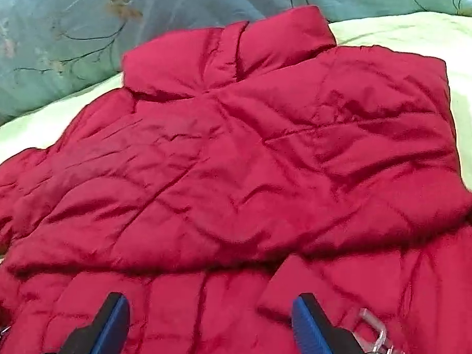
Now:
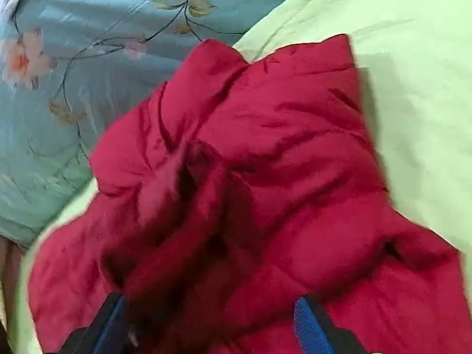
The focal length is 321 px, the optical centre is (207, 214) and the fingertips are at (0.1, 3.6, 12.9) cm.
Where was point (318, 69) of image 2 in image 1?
[419, 72]
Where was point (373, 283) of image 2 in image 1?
[437, 244]
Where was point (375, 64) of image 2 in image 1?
[451, 96]
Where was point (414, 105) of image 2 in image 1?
out of view
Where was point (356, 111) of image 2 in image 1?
[449, 115]
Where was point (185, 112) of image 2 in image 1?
[272, 51]
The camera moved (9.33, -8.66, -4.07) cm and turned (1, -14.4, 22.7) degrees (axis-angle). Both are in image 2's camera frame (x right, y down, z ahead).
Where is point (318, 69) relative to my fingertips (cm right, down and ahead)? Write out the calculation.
Match in image 1: (419, 72)
Lens distortion: too large to triangulate
Depth by eye ~ 19.6 cm
Right of the camera ~ 7.6 cm
Down from the camera ~ -10.0 cm
From the fingertips = (right, down, depth) - fingertips = (7.6, -10.0, 19.6) - (0.1, 3.6, 12.9) = (7.5, -13.6, 6.7) cm
Is that point where the fingertips would close? no
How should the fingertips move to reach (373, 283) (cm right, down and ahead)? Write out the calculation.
Match in image 1: (437, 244)
Lens distortion: too large to triangulate
Depth by eye ~ 14.8 cm
Right of the camera ~ 8.6 cm
Down from the camera ~ 3.6 cm
From the fingertips = (right, down, depth) - fingertips = (8.6, 3.6, 14.8) - (0.1, 3.6, 12.9) = (8.5, 0.0, 1.9) cm
Is that point where the fingertips would close? no
